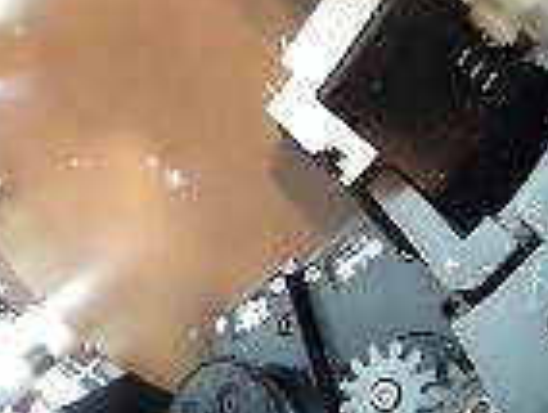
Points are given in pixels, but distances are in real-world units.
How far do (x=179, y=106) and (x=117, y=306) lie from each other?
21.6 cm

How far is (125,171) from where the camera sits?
16.1 cm

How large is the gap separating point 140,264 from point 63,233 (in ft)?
0.321

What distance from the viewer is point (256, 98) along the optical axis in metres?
0.115

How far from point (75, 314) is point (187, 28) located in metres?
0.372

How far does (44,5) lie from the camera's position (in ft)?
0.373

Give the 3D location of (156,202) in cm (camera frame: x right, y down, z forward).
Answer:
(-6.8, 0.0, 16.5)

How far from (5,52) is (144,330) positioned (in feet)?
0.904

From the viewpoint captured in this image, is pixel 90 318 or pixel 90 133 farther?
pixel 90 318

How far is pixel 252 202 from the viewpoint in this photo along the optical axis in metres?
0.144

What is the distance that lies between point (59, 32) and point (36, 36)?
0.031 metres

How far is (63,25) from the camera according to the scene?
11.8 centimetres

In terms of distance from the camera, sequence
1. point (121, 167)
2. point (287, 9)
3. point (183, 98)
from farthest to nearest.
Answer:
point (121, 167), point (183, 98), point (287, 9)

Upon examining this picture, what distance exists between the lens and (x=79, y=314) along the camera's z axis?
0.314 m

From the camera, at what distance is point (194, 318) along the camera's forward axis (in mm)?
213

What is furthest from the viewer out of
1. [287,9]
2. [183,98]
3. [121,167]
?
[121,167]

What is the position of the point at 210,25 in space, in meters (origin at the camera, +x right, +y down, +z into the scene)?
(-0.024, -0.073, 0.102)

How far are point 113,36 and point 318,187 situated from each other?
0.126m

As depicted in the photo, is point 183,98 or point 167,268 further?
point 167,268

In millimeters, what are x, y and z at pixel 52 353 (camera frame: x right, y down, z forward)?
(-307, 256, 363)

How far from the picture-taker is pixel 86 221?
8.04 inches

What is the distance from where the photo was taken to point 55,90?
0.147 meters
